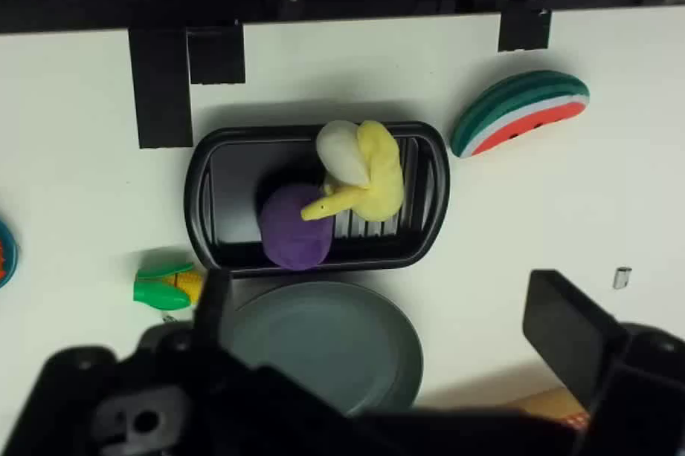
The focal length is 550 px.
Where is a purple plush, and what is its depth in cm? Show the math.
Location: (297, 239)
Endpoints: (296, 184), (296, 269)
Span in pixels = 269 - 184 = 85 px
Real span: about 7.9 cm
Distance = focal length * real span / span in pixels = 550 * 7.9 / 85 = 51.1 cm
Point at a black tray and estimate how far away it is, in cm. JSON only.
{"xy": [248, 159], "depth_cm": 51.4}
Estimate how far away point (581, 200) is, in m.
0.589
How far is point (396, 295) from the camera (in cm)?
60.8
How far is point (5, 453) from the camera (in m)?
0.086
